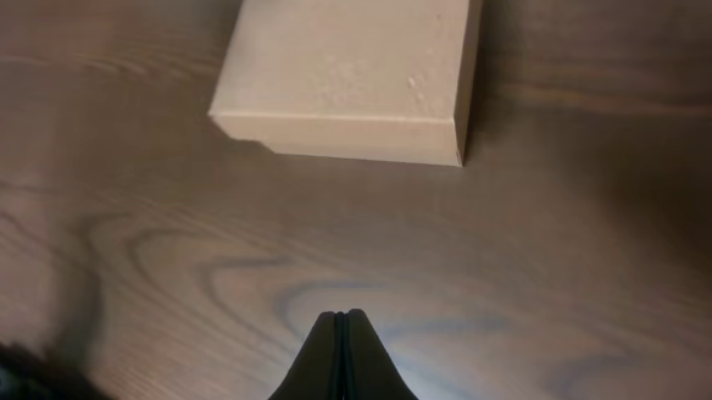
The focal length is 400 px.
How far does the point at (x=160, y=283) lie from the point of view of this shot? -> 0.423 meters
Pick the farther one: the point at (x=154, y=42) or the point at (x=488, y=112). -> the point at (x=154, y=42)
what depth is the point at (x=154, y=171) at -> 0.465 meters
the depth at the point at (x=331, y=54)? -> 0.297 meters
If I'm looking through this camera, how far away is the point at (x=493, y=68)? -> 0.364 meters
Please tell me the depth of the point at (x=126, y=354) as seen from the camera. -> 0.414 meters
